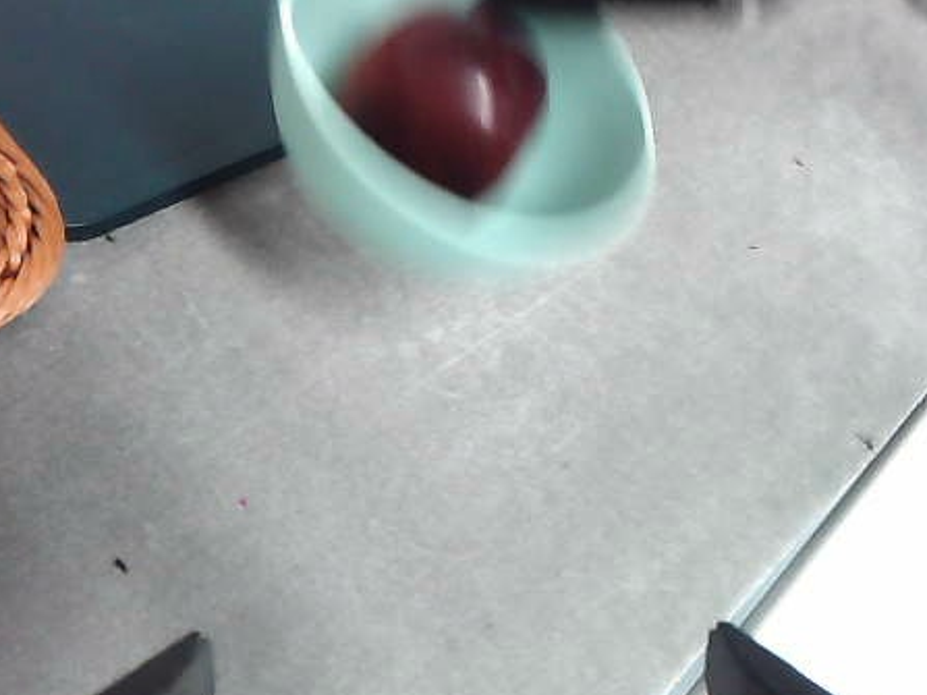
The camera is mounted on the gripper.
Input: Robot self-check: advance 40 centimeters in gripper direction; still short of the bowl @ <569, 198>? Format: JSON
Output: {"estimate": false}
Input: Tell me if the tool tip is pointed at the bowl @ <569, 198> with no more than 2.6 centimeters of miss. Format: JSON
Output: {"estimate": false}
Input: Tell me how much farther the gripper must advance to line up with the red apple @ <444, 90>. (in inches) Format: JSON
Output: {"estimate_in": 8.8}
